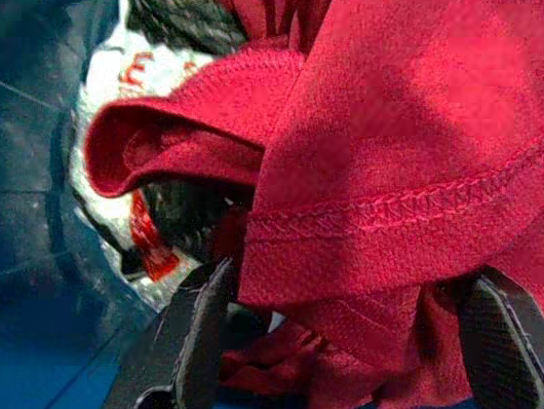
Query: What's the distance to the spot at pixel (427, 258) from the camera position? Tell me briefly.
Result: I'd say 8.6 cm.
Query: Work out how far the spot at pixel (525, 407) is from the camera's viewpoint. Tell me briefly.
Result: 6.8 cm from the camera.
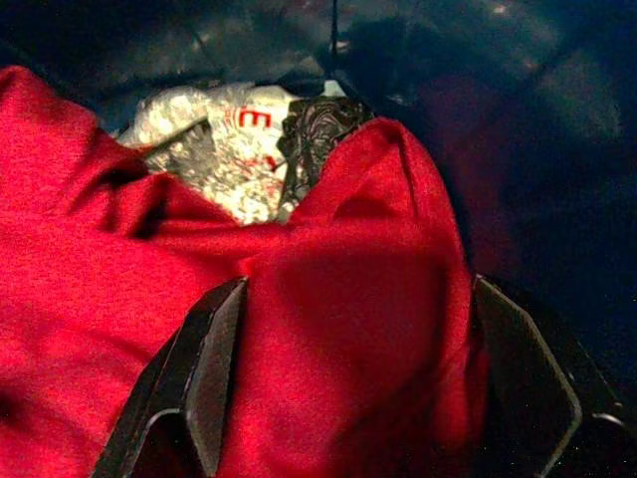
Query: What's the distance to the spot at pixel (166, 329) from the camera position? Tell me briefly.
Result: I'd say 10.3 cm.
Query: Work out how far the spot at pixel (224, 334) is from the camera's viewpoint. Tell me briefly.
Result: 9.2 cm from the camera.
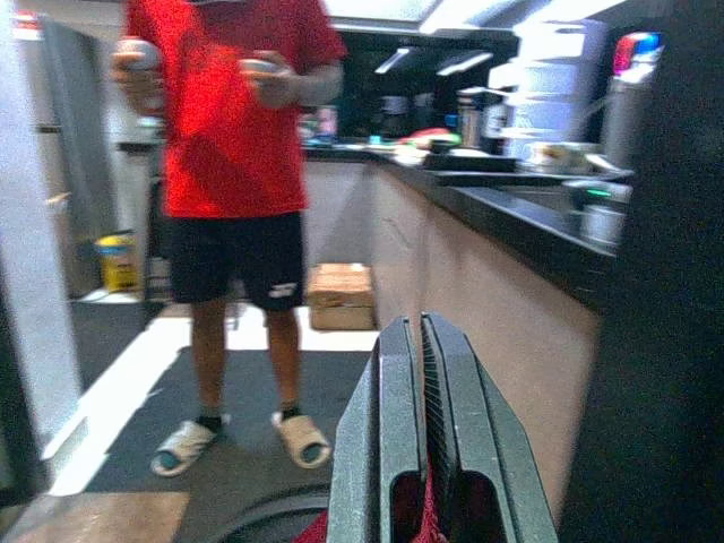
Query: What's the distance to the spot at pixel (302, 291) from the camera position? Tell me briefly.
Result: I'd say 117.1 cm.
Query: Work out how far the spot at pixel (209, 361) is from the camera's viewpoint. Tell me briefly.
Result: 123.6 cm from the camera.
